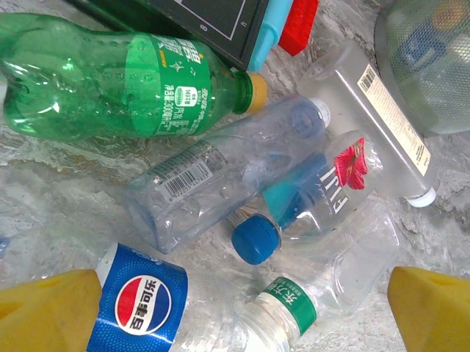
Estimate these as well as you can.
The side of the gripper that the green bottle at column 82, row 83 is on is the left.
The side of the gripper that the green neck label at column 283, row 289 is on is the right.
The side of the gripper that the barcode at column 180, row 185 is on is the left.
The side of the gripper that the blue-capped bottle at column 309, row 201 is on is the right.
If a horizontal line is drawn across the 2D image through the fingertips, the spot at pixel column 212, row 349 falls below it.
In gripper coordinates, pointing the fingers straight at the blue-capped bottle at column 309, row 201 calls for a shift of 4.8 cm right and 3.4 cm down.
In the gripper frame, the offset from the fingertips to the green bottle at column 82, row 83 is 7.5 cm left, 5.3 cm up and 6.9 cm forward.
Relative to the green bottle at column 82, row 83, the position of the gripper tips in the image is lower.
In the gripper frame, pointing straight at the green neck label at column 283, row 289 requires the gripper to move down.
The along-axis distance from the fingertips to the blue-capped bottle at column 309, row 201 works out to 11.1 cm.
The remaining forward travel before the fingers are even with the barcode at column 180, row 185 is 7.1 cm.
